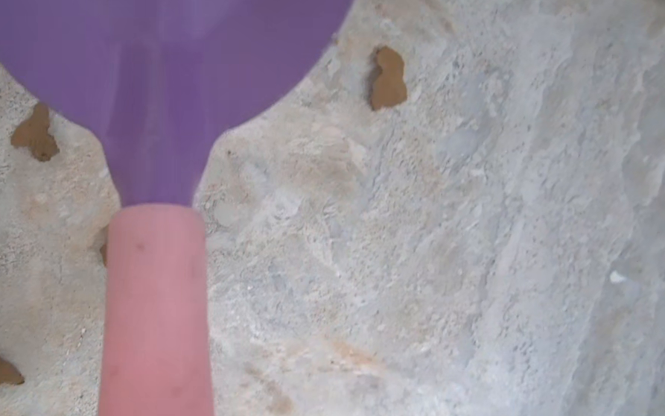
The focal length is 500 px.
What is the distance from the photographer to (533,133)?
0.967 ft

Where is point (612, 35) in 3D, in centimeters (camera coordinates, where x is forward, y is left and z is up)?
(31.4, -12.4, 7.2)

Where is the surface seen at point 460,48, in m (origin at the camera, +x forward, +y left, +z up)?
(0.292, -0.055, 0.070)

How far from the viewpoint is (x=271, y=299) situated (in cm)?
24.5

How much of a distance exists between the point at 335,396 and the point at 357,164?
106 millimetres

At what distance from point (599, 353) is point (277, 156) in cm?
17.6

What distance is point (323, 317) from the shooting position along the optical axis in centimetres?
25.1

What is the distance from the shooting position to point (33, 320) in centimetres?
21.1

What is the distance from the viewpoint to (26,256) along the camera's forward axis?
21.5cm

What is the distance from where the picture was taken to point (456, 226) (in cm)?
27.6

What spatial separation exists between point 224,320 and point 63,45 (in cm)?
15.9

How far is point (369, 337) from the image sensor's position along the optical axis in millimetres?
255

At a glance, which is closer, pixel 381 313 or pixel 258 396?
pixel 258 396

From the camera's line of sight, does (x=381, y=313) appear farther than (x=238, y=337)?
Yes

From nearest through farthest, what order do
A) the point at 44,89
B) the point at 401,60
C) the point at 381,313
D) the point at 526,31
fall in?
the point at 44,89, the point at 381,313, the point at 401,60, the point at 526,31

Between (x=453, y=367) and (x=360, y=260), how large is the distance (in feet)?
0.213

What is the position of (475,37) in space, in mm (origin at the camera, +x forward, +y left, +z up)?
(295, -62, 74)

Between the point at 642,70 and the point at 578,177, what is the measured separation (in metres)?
0.057

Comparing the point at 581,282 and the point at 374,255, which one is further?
the point at 581,282

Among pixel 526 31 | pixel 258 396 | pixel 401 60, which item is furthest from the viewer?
pixel 526 31

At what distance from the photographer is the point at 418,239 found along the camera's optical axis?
0.270 meters

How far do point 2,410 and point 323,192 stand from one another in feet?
0.616

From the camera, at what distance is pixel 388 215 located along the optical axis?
268mm
